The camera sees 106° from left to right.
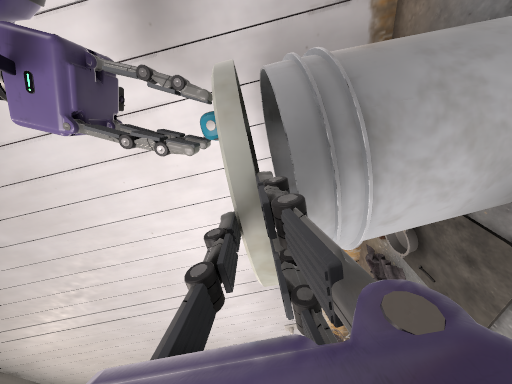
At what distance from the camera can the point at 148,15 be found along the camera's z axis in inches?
16.30

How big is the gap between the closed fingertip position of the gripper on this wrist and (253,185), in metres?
0.03

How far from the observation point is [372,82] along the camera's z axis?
183 millimetres

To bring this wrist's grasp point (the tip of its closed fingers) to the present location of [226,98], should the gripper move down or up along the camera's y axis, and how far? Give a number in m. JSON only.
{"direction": "up", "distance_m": 0.103}

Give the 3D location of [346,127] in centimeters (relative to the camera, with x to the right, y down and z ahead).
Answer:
(8.2, -5.9, 17.6)

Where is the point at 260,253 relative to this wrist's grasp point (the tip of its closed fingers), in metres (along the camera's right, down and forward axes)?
(0.007, 0.023, 0.019)

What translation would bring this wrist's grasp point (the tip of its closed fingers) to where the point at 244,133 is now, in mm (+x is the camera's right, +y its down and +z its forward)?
(-6, -72, 1)

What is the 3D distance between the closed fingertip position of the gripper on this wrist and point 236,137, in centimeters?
7.0

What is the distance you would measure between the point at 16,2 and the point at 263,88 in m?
0.29

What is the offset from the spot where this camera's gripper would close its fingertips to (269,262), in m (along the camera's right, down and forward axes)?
(0.015, 0.034, 0.027)

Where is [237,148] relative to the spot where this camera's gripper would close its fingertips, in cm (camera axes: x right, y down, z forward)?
(-1.1, -6.1, 0.0)

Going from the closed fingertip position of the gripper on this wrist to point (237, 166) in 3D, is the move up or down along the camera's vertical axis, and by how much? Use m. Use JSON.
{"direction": "up", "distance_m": 0.047}

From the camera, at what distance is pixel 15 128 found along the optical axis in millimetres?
515

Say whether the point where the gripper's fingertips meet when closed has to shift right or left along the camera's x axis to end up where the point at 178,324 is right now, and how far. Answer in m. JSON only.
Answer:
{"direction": "left", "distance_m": 0.025}

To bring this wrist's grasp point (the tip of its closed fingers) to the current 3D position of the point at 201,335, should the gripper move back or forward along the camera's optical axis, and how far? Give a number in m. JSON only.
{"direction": "back", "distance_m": 0.067}

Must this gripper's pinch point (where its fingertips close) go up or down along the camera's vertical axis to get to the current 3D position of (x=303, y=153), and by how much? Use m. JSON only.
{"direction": "up", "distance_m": 0.064}

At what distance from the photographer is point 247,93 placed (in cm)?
51.3

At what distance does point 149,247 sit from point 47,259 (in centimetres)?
41.5

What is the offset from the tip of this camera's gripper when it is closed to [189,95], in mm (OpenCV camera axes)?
(-69, -132, 64)

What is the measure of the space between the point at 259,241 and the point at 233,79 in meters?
0.14
